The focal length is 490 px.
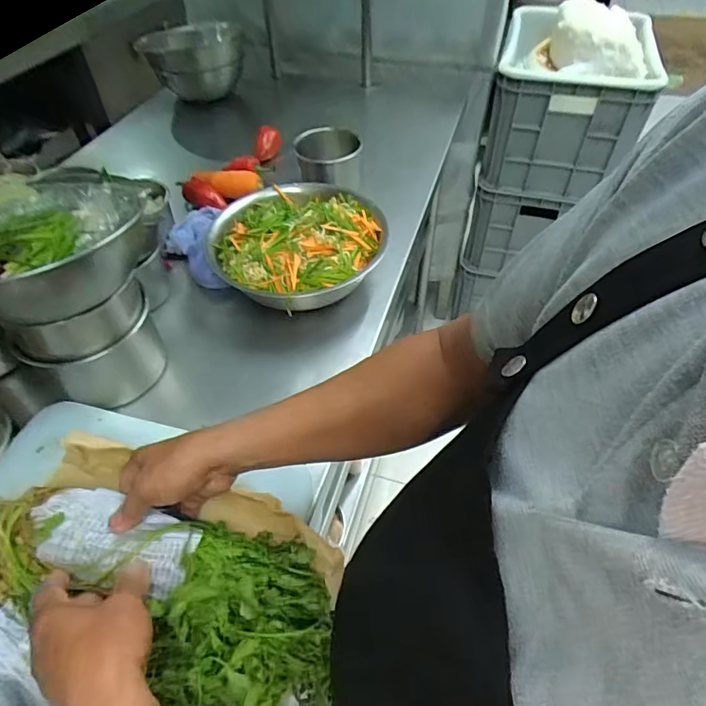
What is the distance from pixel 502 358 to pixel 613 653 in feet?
0.52

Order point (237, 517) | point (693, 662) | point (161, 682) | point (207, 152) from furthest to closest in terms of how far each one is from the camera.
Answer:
point (207, 152) → point (237, 517) → point (161, 682) → point (693, 662)

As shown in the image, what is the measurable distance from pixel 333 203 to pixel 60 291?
40.8 cm

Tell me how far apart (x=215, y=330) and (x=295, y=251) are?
167 millimetres

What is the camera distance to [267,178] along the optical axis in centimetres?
89.7

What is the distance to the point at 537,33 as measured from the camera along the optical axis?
1309 millimetres

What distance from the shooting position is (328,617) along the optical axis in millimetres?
391

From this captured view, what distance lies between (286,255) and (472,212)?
3.025 ft

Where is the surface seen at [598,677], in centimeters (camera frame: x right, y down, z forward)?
(6.8, 9.0, 13.5)

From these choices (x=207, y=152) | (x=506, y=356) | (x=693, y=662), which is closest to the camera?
(x=693, y=662)

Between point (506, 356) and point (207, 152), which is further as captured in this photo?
point (207, 152)

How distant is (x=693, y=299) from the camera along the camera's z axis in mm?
167

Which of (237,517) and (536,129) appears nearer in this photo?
(237,517)

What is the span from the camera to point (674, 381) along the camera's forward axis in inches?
5.91

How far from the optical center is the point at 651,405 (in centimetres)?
15.6

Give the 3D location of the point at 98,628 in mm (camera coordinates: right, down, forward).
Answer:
(-157, 170, 298)

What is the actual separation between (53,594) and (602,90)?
1.26m

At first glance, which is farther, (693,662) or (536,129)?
(536,129)

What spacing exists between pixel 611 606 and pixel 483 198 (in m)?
1.30

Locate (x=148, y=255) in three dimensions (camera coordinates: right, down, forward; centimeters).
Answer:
(-27.6, -13.2, 65.5)

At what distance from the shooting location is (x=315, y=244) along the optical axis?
2.159 feet

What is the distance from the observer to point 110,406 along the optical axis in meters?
0.59

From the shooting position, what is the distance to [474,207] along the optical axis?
1375 millimetres
